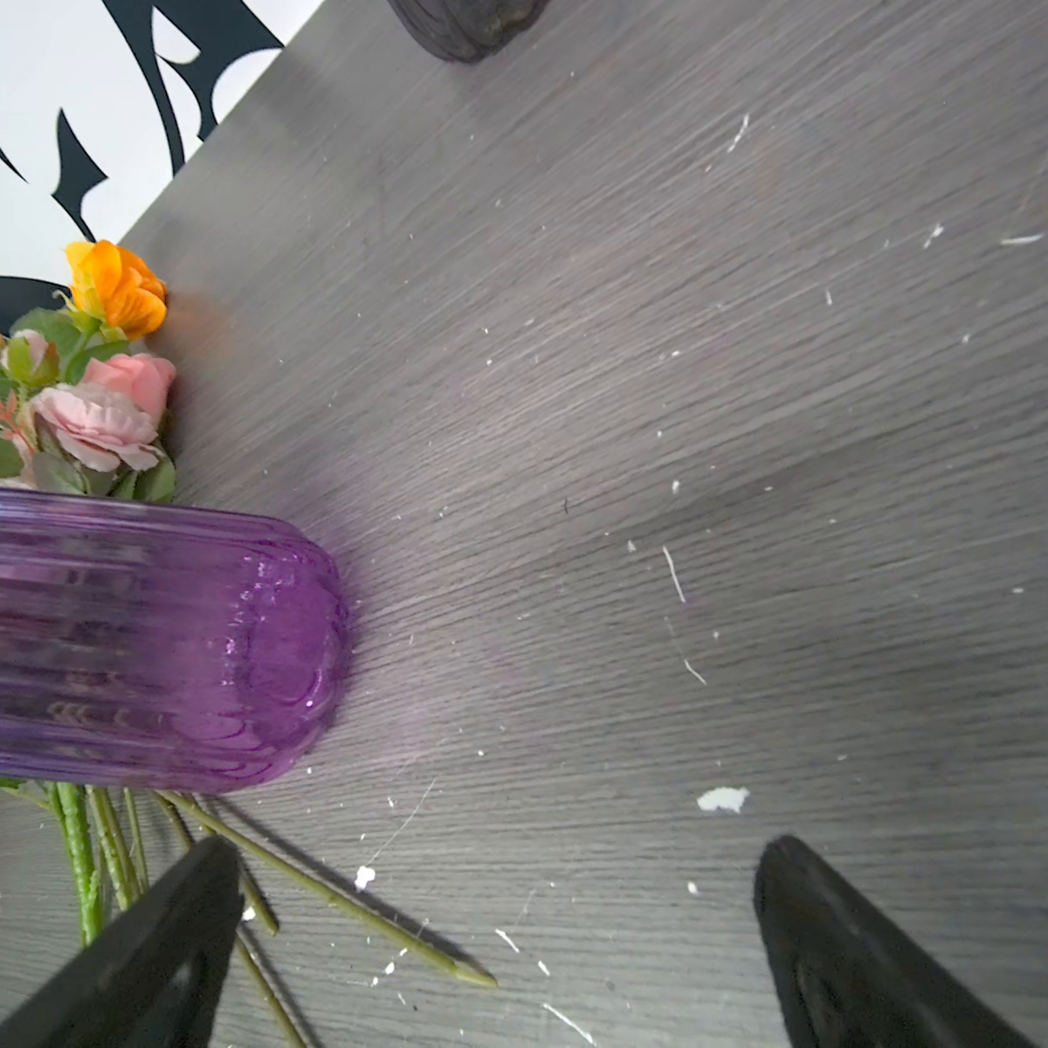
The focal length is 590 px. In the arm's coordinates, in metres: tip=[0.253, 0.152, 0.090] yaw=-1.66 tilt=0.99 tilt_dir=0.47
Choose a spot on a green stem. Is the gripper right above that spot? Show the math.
Green stem: at (343, 904)
Where the gripper would land: (693, 813)
Offset right in the picture ≈ -0.135 m
Offset up in the picture ≈ -0.037 m
Picture right, in the arm's axes = (cos(yaw), sin(yaw)) = (cos(-1.66), sin(-1.66)) = (-0.089, -0.996)
Picture up, in the arm's axes = (-sin(yaw), cos(yaw)) = (0.996, -0.089)
Move = offset right * picture right + offset up * picture up = -0.135 * (-0.089, -0.996) + (-0.037) * (0.996, -0.089) = (-0.025, 0.138) m
New position = tip + move = (0.253, 0.152) + (-0.025, 0.138) = (0.228, 0.290) m
Distance to move = sqrt((-0.025)^2 + 0.138^2) = 0.140 m
Lined up (within 0.02 m)? 0.140 >= 0.02, so no
